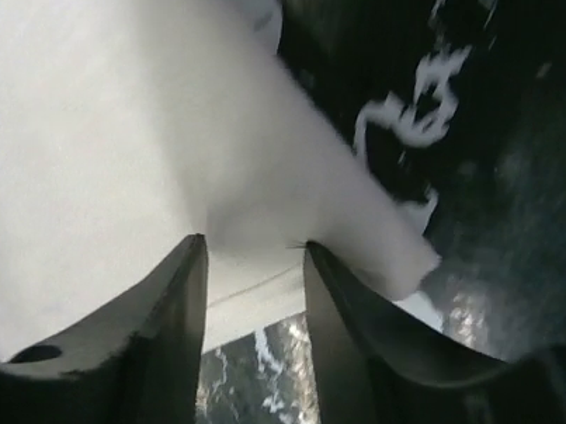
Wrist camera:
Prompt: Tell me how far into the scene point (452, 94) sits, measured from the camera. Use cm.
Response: Maybe 12.0cm.

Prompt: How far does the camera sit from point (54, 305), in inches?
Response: Roughly 7.6in.

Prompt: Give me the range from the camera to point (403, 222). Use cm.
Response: The depth is 14.0cm.

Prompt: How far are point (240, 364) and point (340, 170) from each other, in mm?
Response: Roughly 87mm.

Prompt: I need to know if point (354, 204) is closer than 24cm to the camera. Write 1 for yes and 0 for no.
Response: 1

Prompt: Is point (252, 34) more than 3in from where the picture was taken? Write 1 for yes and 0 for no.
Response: 1

